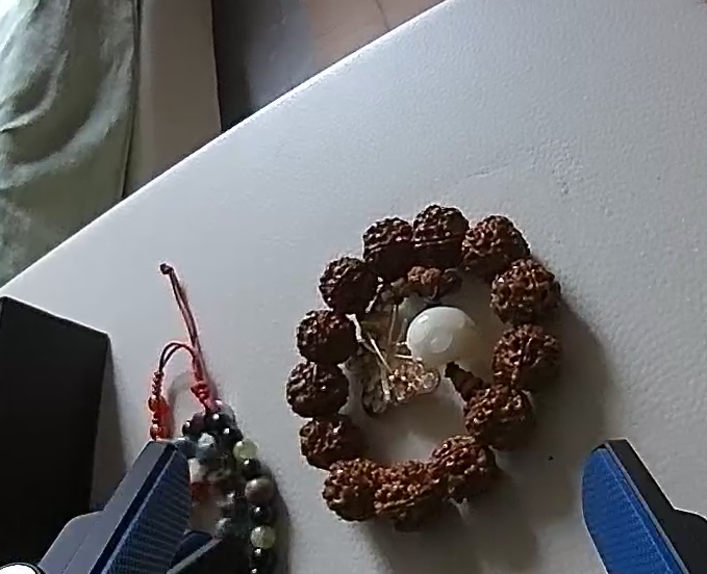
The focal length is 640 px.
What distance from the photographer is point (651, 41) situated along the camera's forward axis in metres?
0.18

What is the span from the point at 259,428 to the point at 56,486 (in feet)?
0.34

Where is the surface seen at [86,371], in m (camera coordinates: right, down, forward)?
(-0.121, 0.038, 0.273)

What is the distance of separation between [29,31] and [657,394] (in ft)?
2.19

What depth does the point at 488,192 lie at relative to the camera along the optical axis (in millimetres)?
201

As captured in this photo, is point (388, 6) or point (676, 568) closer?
point (676, 568)

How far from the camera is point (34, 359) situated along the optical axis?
9.80 inches

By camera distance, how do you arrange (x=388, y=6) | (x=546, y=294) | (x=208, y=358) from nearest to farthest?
(x=546, y=294) → (x=208, y=358) → (x=388, y=6)

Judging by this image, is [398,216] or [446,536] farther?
[398,216]

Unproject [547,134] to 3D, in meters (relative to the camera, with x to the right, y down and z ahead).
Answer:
(0.062, -0.049, 0.195)

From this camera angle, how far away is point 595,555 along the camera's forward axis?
0.489 ft

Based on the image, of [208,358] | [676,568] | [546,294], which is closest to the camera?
[676,568]

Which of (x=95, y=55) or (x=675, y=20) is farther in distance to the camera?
(x=95, y=55)

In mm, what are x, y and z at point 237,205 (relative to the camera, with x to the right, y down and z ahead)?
(-48, -34, 265)

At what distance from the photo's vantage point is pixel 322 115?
0.25m

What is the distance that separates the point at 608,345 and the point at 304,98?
0.541 feet

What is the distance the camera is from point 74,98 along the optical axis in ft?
1.97

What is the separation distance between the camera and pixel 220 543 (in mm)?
195

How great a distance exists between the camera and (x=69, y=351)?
10.50 inches

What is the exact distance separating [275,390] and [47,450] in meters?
0.11

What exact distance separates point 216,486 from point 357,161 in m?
0.13

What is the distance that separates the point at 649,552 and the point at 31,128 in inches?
23.33

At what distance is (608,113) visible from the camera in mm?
184
